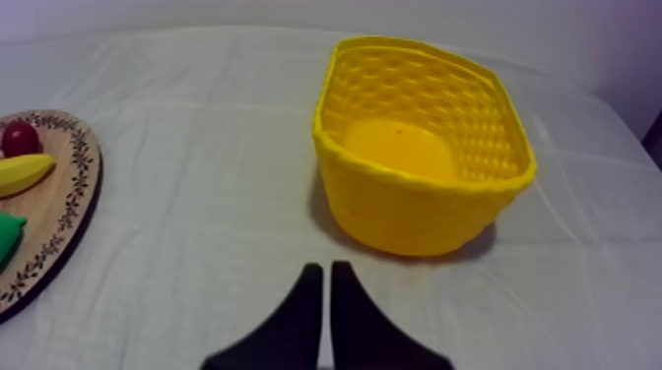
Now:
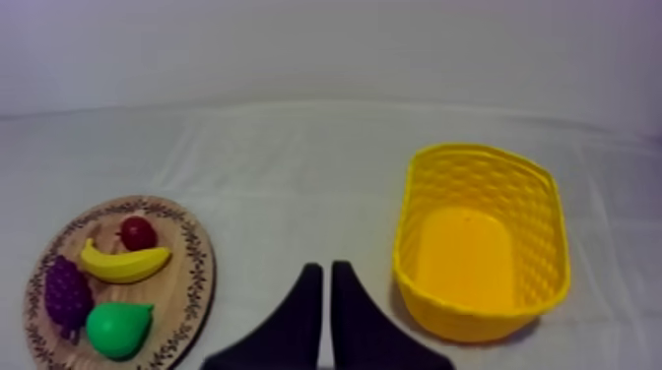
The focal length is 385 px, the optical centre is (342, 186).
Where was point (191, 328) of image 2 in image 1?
[63, 239]
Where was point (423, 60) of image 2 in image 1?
out of view
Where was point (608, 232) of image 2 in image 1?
[556, 159]
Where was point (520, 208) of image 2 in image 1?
[460, 117]
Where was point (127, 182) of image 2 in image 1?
[23, 101]
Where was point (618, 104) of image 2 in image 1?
[554, 50]
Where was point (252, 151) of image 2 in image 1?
[159, 67]
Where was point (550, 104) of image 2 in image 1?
[483, 43]
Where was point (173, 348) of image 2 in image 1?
[39, 265]
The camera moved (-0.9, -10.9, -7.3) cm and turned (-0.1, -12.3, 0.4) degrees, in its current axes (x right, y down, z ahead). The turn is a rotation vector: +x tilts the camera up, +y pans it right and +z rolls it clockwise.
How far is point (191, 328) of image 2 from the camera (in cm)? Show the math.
Match in image 1: (63, 239)
Lens distortion: too large to triangulate
Estimated depth ≈ 37.1 cm
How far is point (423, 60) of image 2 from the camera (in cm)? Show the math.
Match in image 1: out of view, so can't triangulate
Estimated depth ≈ 60.5 cm
